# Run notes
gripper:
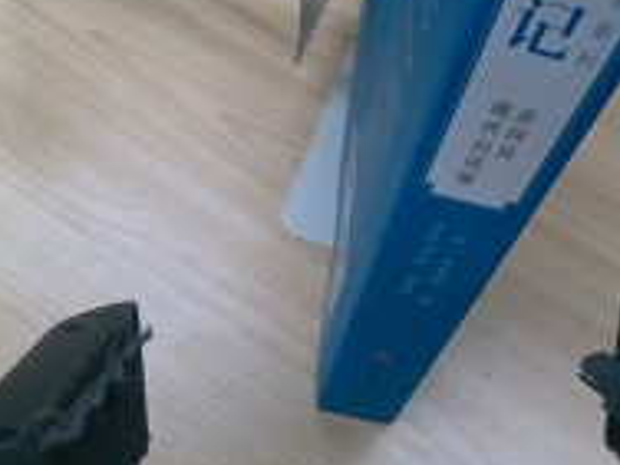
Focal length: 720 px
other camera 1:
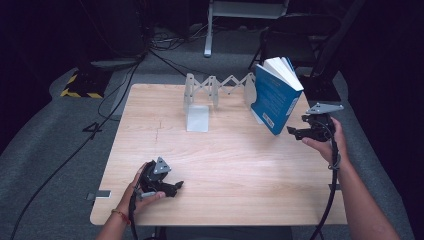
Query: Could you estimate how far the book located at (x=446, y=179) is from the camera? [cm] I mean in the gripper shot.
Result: It's roughly 14.1cm from the lens.
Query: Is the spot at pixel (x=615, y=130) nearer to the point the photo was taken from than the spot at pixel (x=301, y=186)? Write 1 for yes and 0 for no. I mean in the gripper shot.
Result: 0
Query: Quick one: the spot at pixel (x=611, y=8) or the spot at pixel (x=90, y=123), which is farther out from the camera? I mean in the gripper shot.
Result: The spot at pixel (x=90, y=123) is more distant.
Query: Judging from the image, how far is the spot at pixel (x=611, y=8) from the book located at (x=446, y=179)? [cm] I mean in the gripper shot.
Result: Somewhere around 4.5cm.
